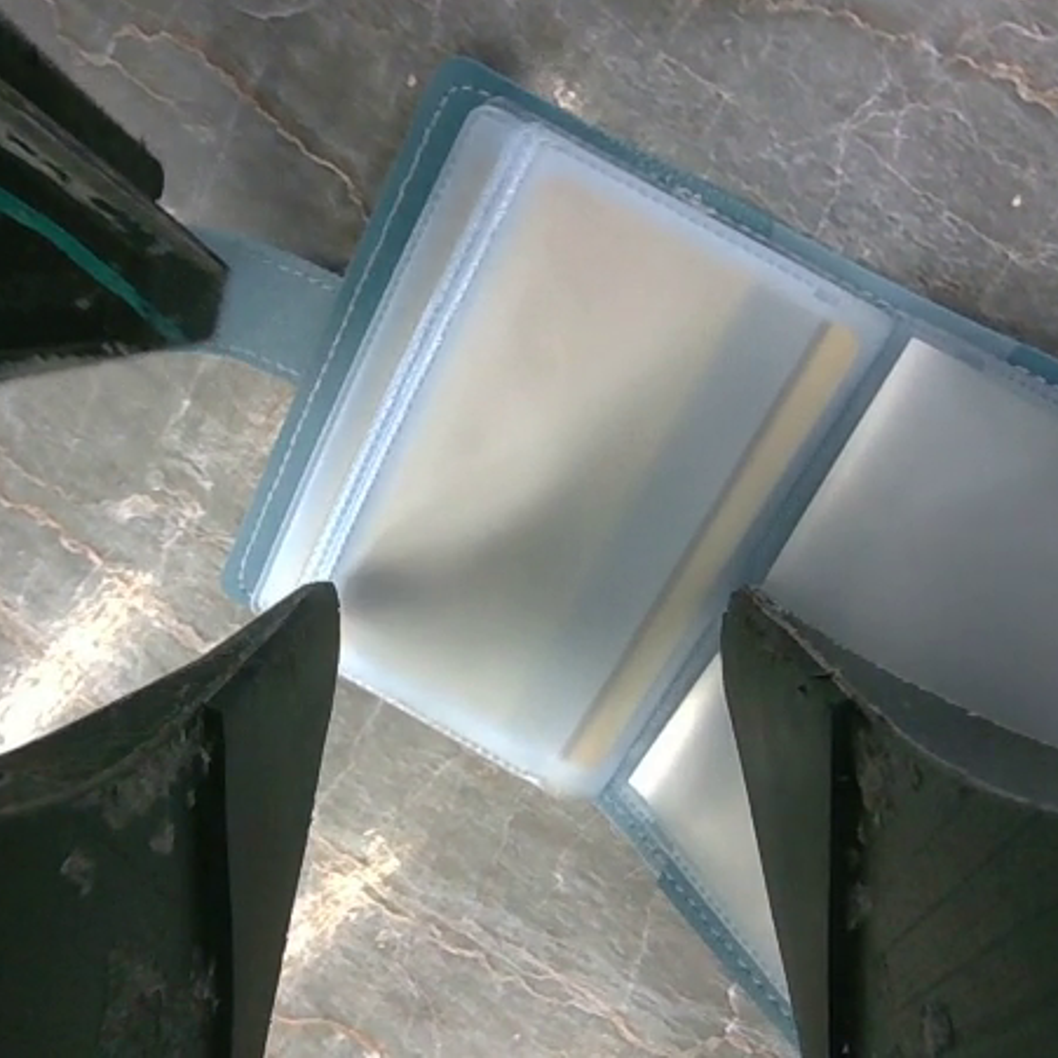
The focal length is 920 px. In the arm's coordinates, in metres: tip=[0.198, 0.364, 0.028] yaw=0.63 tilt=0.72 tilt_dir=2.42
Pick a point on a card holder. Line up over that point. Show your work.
Card holder: pixel (604, 402)
Spot straight below the gripper: (532, 599)
Gap right in the picture ≈ 0.012 m
Gap up in the picture ≈ 0.033 m
Picture right, in the arm's axes = (cos(yaw), sin(yaw)) = (cos(0.63), sin(0.63)) = (0.808, 0.589)
Picture up, in the arm's axes = (-sin(yaw), cos(yaw)) = (-0.589, 0.808)
Move = gap right × picture right + gap up × picture up = 0.012 × (0.808, 0.589) + 0.033 × (-0.589, 0.808) = (-0.010, 0.034) m
Target = tip + move = (0.198, 0.364) + (-0.010, 0.034) = (0.188, 0.398) m
Distance to move = √((-0.010)² + 0.034²) = 0.035 m
Already lined up (within 0.02 m)? 0.035 ≥ 0.02, so no
